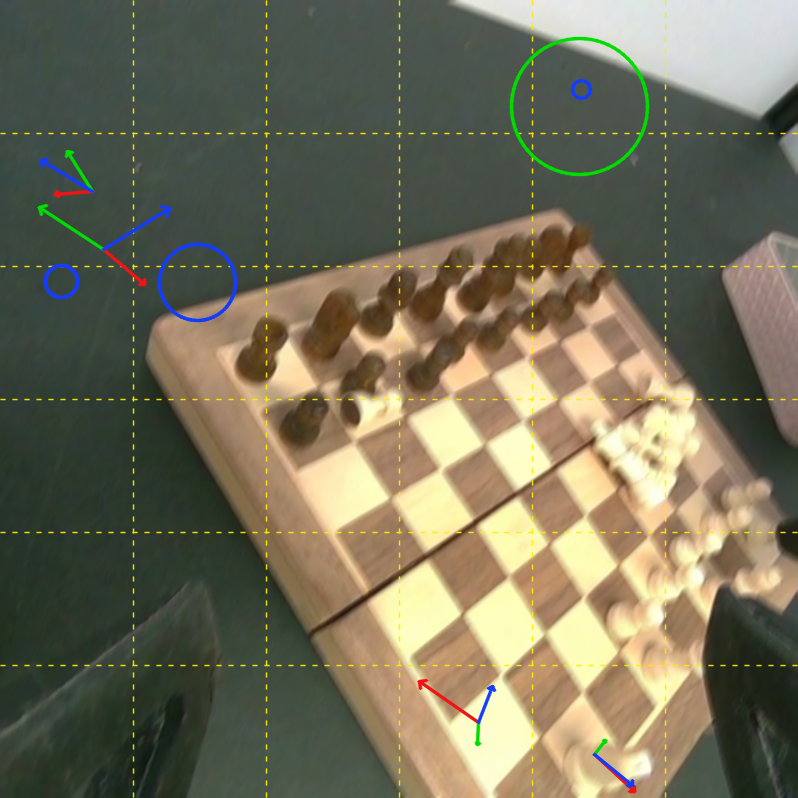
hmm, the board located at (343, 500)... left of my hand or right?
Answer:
Left
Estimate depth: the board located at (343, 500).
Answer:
0.274 m
